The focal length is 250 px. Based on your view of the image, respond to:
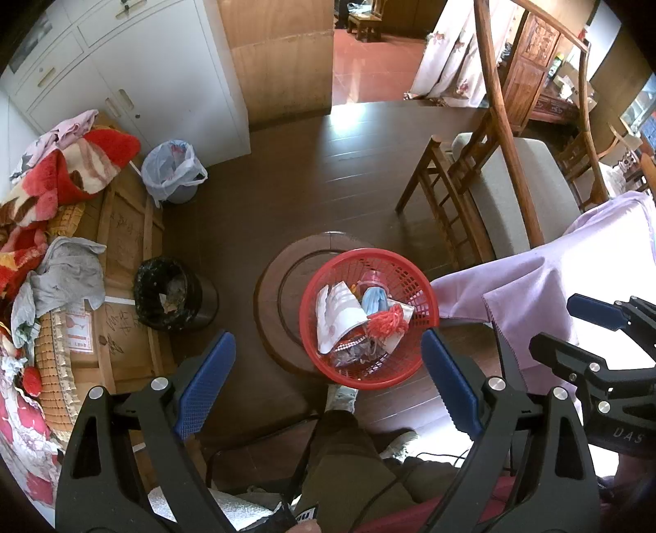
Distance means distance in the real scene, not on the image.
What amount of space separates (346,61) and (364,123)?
113.8 centimetres

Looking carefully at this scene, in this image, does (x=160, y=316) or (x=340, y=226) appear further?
(x=340, y=226)

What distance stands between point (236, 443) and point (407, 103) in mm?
2031

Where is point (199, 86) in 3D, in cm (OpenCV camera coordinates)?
(-47.0, -64.0, 66.4)

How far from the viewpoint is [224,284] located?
3.071ft

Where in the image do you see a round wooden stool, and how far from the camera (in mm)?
[270, 295], 532 mm

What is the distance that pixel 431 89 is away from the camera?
140.6cm

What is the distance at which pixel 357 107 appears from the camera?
1.308m

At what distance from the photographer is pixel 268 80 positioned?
106.2 cm

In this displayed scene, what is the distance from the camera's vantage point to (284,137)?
3.875 feet

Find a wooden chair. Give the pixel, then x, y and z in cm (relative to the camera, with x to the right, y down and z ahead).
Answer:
[492, 197], at (39.8, -16.0, 50.8)

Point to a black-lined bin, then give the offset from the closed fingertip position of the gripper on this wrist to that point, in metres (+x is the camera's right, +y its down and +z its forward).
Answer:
(168, 293), offset (-0.611, 0.084, 0.688)

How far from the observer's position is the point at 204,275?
0.943m

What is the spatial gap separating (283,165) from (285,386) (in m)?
0.953

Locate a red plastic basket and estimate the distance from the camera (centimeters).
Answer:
(306, 323), 33.9 centimeters

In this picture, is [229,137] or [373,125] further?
[373,125]

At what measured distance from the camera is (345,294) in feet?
1.304

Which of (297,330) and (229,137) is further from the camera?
(229,137)

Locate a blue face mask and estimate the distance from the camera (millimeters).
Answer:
(375, 299), 385 millimeters

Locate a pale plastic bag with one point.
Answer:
[174,172]

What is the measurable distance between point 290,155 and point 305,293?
38.73 inches

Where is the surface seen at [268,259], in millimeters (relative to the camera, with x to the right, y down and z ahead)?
(-236, -11, 971)

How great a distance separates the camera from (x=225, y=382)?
819 millimetres
